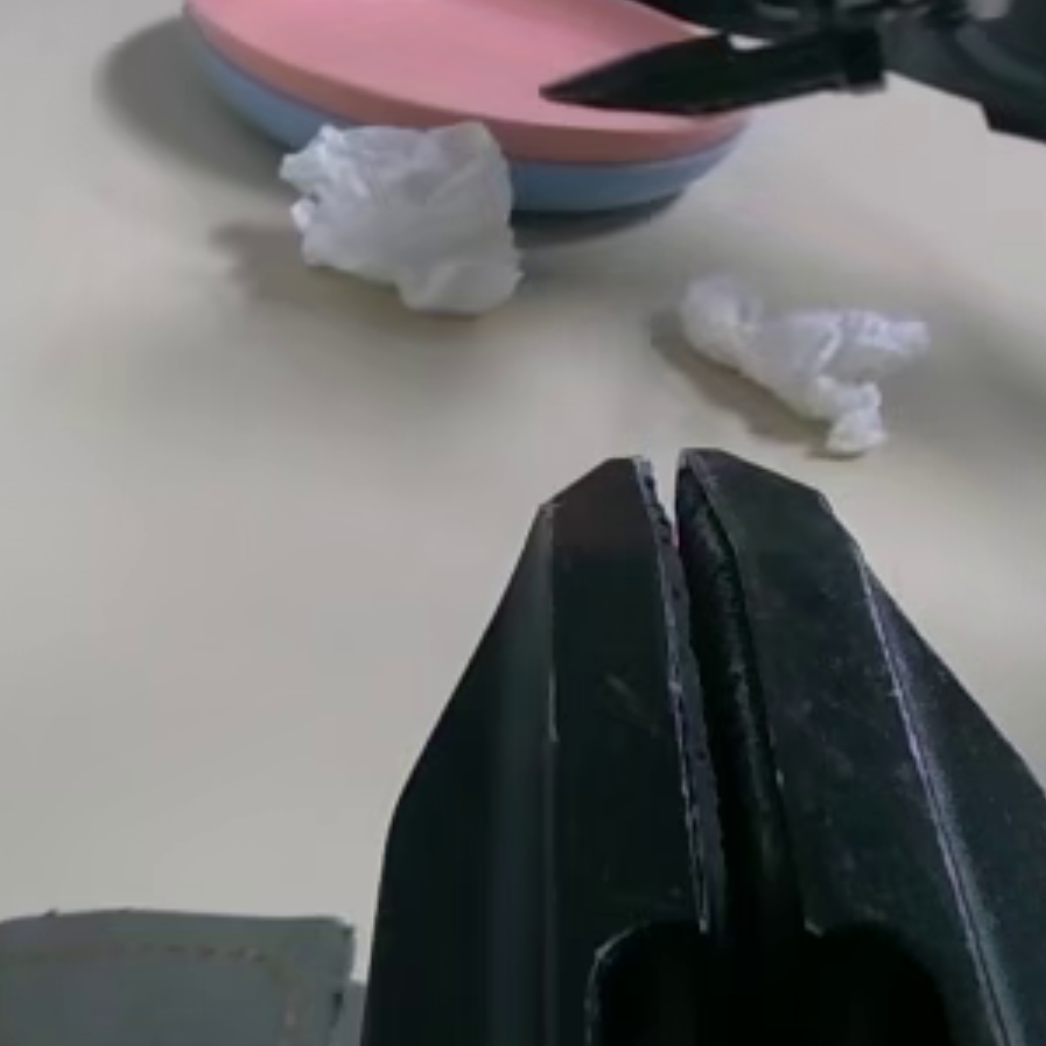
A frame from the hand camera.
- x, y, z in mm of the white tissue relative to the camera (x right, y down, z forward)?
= (-35, -46, 357)
